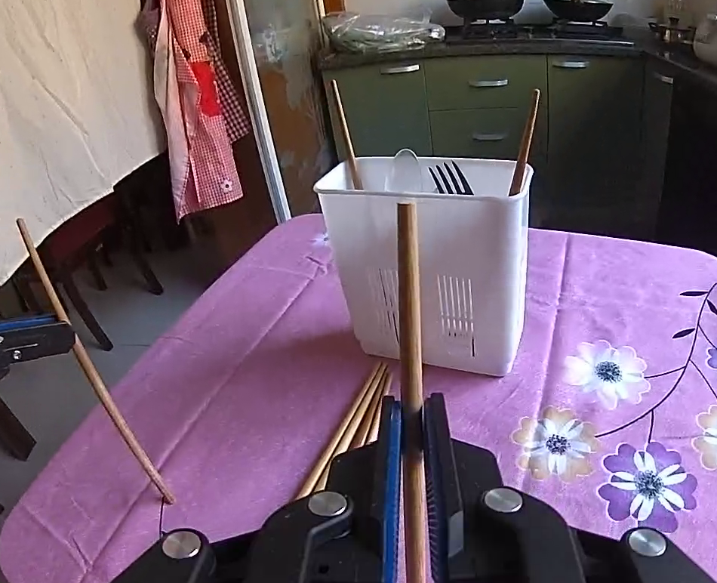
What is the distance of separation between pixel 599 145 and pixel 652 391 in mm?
1651

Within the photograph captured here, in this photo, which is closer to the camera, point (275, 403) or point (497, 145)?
point (275, 403)

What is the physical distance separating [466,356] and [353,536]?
0.948 feet

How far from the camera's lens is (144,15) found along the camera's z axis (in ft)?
3.582

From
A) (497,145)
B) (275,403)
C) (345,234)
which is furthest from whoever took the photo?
(497,145)

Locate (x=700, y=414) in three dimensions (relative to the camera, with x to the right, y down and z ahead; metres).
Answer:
(0.255, 0.093, 0.273)

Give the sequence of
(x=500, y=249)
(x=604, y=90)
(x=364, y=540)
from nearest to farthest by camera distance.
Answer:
1. (x=364, y=540)
2. (x=500, y=249)
3. (x=604, y=90)

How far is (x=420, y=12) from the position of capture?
1.909 meters

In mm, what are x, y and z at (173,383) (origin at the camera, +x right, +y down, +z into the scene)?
(-180, 87, 419)

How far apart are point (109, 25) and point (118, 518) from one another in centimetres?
124.8

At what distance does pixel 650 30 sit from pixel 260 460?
218.2 cm

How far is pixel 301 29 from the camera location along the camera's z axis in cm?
157.5

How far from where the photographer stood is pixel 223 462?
33.4 cm

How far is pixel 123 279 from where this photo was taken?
218.0 cm

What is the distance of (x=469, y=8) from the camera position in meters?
1.603

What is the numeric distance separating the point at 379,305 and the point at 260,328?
0.157m

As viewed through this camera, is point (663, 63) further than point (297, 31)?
No

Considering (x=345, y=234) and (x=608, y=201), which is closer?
(x=345, y=234)

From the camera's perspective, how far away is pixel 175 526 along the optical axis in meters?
0.289

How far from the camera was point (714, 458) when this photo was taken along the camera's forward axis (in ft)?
0.789

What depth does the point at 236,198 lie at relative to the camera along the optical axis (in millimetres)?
1355

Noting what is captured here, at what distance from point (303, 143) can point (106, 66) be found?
0.784 metres

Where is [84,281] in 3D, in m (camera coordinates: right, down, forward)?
(-1.518, -0.063, 2.255)
